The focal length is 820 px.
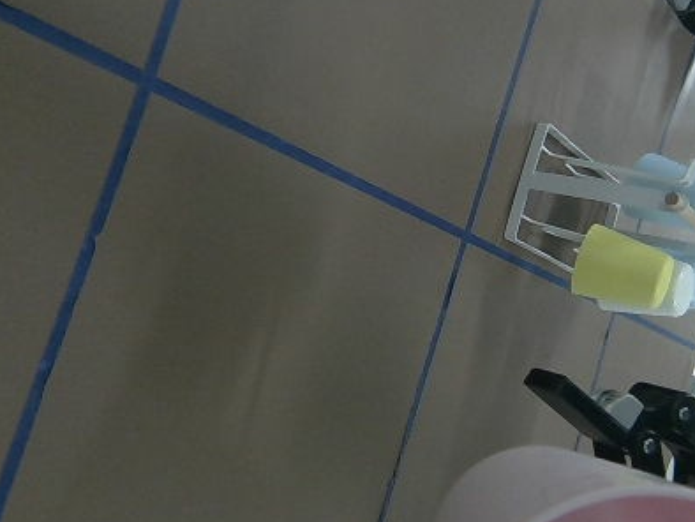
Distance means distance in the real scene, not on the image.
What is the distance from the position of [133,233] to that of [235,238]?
0.278 feet

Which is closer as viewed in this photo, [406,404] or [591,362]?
[406,404]

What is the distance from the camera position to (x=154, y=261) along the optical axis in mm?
546

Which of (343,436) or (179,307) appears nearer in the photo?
(179,307)

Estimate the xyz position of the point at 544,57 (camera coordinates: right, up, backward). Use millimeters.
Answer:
(207, 215, -852)

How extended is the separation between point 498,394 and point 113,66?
1.921 feet

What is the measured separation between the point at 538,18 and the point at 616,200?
205mm

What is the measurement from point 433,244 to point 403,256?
0.045 metres

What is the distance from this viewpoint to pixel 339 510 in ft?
2.436

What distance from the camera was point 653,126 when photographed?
3.575 feet

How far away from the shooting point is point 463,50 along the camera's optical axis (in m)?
0.747

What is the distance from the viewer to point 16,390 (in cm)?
49.3

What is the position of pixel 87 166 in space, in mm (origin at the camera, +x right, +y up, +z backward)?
(-156, 57, -497)

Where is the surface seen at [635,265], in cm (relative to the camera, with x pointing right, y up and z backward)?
(28.1, -0.4, -78.9)

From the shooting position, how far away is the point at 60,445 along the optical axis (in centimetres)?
52.2

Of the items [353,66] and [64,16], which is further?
[353,66]

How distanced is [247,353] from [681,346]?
95.1 centimetres

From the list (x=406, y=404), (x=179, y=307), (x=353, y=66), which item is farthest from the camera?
(x=406, y=404)

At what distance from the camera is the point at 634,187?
78.4 centimetres

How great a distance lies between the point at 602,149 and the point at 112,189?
0.670 m

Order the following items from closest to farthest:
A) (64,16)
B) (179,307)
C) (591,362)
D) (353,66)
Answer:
1. (64,16)
2. (179,307)
3. (353,66)
4. (591,362)

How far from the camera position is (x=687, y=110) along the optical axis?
1.168m

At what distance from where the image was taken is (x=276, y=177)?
2.000ft
